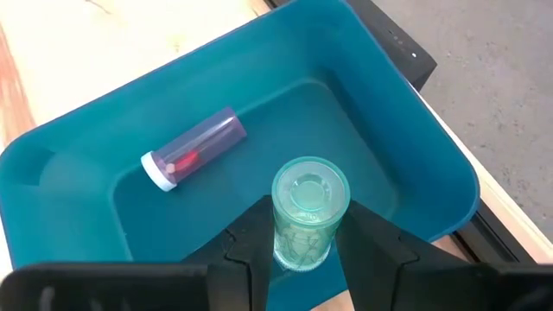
real length of the pink bottle at x=192, y=149 - 6.3 cm
depth order the upright green pill bottle at x=308, y=210 vs the pink bottle at x=192, y=149 - farther - The pink bottle
gripper opening for the pink bottle at x=192, y=149 - 2.3 cm
